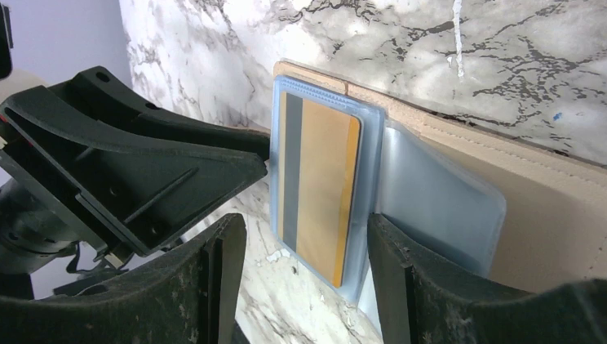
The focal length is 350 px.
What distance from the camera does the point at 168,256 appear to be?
0.099 meters

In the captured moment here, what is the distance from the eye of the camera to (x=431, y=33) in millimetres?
112

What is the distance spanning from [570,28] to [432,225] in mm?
68

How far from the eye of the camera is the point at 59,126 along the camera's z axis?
6.71 inches

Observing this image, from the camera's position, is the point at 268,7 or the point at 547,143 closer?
the point at 547,143

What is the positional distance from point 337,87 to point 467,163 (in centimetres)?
6.8

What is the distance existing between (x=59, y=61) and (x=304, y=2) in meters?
0.525

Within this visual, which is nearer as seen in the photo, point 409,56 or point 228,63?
point 409,56

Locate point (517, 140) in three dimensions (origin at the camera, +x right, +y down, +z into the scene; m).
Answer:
(0.060, -0.009, 0.096)

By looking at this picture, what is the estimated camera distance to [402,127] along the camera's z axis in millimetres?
126

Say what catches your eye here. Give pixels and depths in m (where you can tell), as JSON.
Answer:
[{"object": "clear pocket", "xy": [436, 208]}, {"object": "blue-tinted sleeve", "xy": [275, 158], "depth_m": 0.194}, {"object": "gold credit card", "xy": [325, 191], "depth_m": 0.164}]

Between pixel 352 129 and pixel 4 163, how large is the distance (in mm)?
170

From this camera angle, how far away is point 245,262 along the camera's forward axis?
302 mm

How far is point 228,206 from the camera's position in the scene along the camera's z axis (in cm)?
30.6

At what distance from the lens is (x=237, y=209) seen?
292mm

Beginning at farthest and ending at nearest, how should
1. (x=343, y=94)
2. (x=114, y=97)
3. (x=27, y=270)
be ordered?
(x=27, y=270), (x=114, y=97), (x=343, y=94)

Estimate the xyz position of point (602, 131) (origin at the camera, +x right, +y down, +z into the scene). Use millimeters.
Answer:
(70, -10, 80)

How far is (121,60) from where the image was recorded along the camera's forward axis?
575 mm
